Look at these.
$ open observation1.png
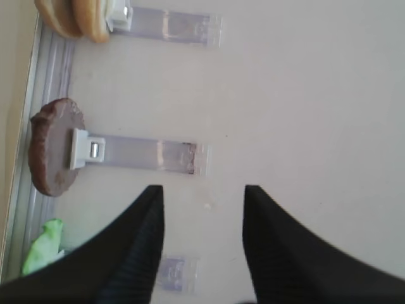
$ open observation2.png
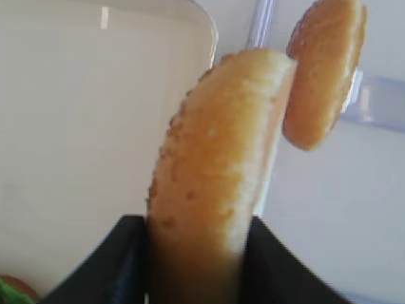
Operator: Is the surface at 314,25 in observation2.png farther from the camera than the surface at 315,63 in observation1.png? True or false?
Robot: False.
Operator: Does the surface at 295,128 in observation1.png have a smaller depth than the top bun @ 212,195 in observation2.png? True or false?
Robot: False.
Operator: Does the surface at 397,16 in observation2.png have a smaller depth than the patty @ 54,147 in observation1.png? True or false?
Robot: False.
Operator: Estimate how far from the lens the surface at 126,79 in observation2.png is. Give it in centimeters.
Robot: 33.5
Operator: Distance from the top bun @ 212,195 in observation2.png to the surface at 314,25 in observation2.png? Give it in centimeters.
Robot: 17.8
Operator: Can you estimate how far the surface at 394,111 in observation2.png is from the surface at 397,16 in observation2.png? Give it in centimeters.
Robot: 6.3
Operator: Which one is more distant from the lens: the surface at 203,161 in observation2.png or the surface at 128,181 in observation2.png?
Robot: surface at 128,181 in observation2.png
